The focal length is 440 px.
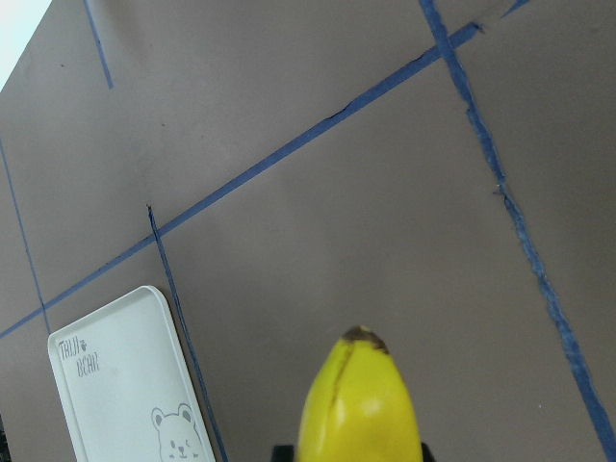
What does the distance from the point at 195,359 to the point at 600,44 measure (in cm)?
49.1

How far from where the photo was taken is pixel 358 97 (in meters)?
0.36

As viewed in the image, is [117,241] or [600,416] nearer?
[600,416]

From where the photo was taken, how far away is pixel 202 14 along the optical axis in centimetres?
46.5

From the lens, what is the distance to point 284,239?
0.43 metres

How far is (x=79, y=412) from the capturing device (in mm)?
747

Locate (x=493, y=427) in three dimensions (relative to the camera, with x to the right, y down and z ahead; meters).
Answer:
(0.134, 0.145, 0.324)

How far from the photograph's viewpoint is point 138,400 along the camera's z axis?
62.5 centimetres

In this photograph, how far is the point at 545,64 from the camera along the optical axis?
280mm

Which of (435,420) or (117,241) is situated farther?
(117,241)

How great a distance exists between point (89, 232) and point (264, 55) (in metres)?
0.41

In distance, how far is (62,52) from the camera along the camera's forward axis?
0.66 m

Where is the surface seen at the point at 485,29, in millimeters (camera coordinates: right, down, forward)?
(119, -135, 299)

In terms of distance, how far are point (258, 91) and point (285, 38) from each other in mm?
55

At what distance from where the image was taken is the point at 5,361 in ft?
3.15

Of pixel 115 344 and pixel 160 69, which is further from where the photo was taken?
pixel 115 344

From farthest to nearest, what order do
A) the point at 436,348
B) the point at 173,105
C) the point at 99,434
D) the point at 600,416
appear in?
the point at 99,434, the point at 173,105, the point at 436,348, the point at 600,416

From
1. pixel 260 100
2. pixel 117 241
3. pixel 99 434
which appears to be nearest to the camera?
pixel 260 100

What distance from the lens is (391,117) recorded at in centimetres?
34.7

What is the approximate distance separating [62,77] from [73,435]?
583 millimetres

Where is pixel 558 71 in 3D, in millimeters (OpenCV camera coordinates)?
(155, -98, 276)

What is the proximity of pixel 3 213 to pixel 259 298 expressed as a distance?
700mm

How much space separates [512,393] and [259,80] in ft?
1.12
